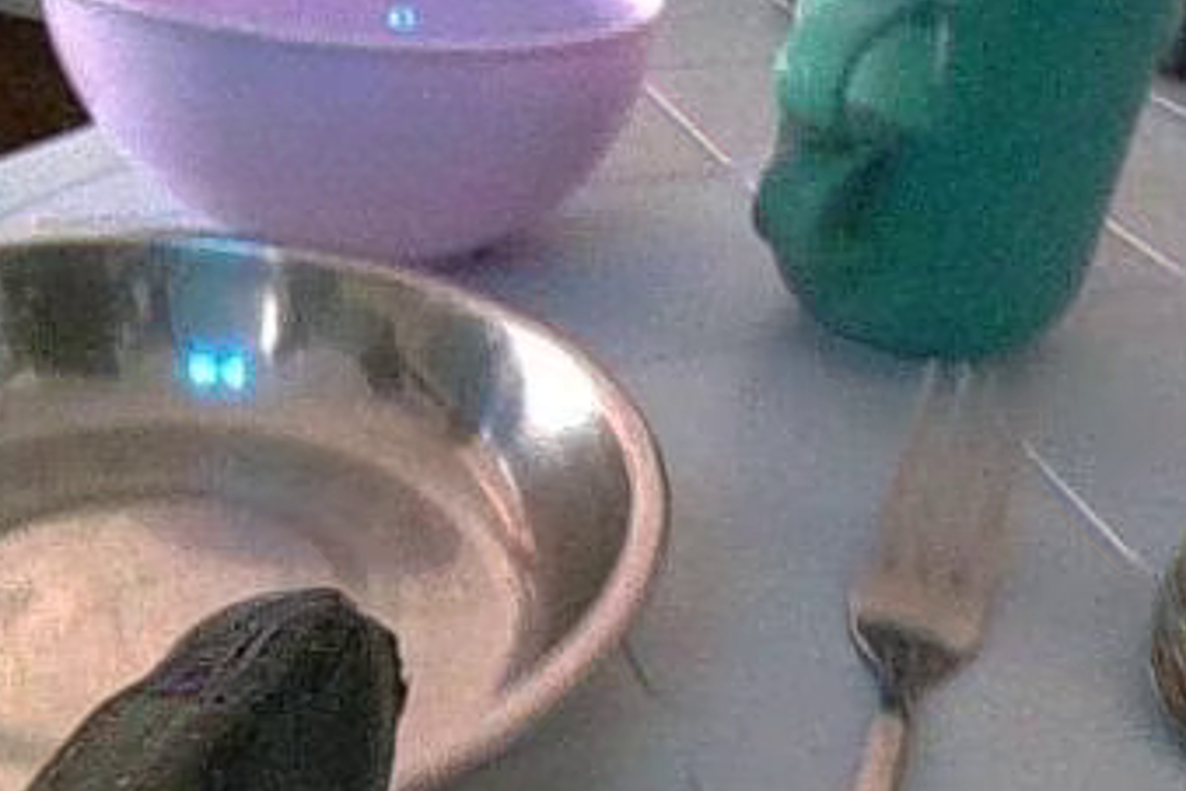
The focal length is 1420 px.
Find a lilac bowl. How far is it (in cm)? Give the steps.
Position in the image: (341, 75)
Edge pixels: (51, 27), (628, 116)
Apparent size = √((628 - 51)² + (116 - 27)²) = 584 px
Physical size ≈ 12.1 cm
Depth = focal length × physical size / apparent size = 1420 × 12.1 / 584 = 29.4 cm
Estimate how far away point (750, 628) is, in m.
0.241
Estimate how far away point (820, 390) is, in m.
0.314
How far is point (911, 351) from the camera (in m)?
0.321
